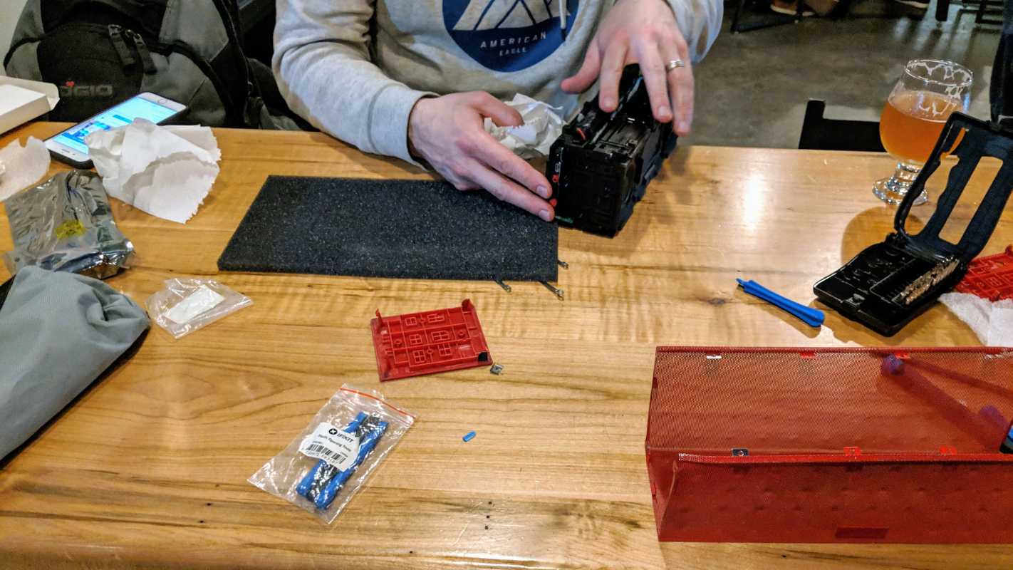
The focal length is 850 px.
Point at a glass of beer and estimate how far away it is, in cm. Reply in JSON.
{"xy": [919, 120], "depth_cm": 77.0}
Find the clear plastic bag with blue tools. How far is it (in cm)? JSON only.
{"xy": [334, 452], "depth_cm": 58.8}
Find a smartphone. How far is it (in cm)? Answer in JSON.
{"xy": [108, 120], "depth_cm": 91.2}
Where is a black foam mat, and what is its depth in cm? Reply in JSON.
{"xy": [388, 231], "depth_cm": 77.7}
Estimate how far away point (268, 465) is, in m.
0.585
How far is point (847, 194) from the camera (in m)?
0.823
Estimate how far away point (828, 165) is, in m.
0.864
